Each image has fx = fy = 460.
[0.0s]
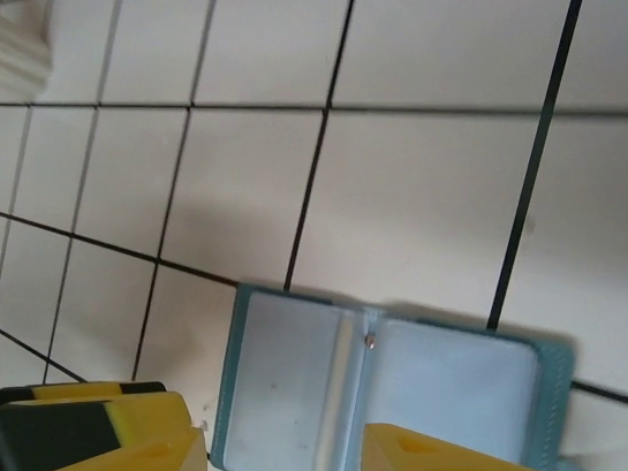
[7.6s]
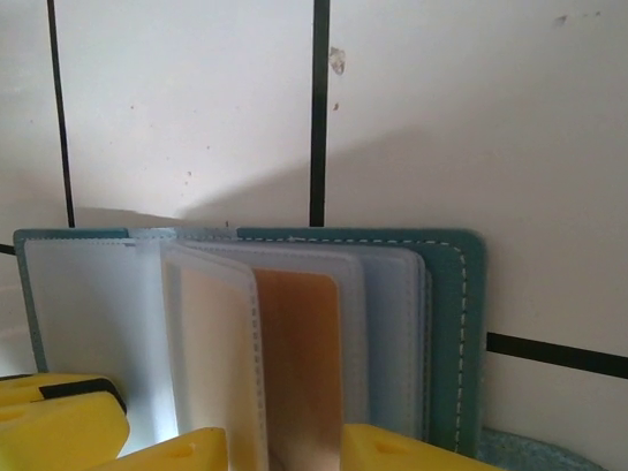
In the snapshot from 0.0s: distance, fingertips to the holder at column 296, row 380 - 5in
